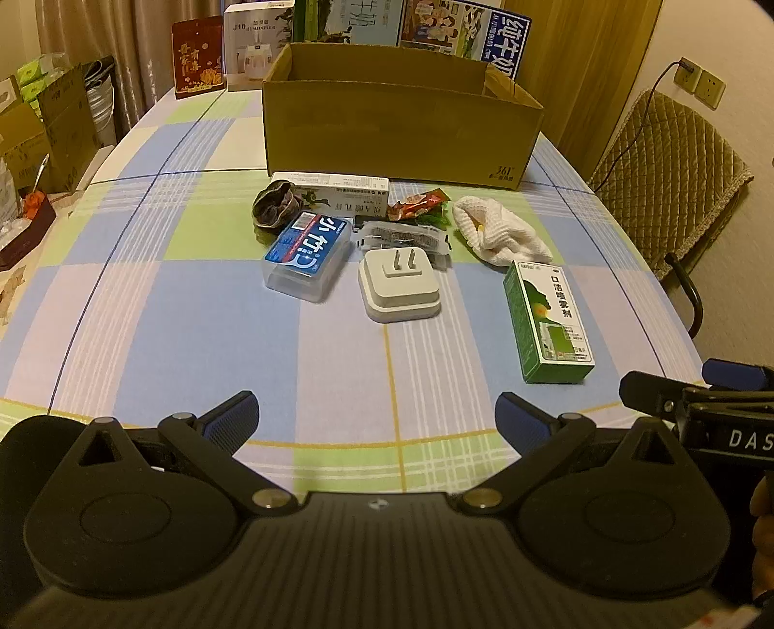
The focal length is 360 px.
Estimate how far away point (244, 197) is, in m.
0.393
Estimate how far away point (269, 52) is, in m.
0.550
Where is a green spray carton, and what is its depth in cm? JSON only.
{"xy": [549, 321], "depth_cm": 28.2}
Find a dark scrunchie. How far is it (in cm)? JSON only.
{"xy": [273, 208], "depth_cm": 32.5}
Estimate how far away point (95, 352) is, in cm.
24.3
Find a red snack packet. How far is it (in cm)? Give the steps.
Position in the image: (418, 203)
Opposite edges: (387, 217), (446, 194)
Size in pixels = sqrt((446 - 387)^2 + (217 - 194)^2) = 63 px
Actual size ≈ 7.0 cm
Distance = focal length * actual size / size in pixels = 360 * 7.0 / 63 = 40.0 cm
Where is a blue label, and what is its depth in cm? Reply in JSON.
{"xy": [308, 251], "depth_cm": 30.1}
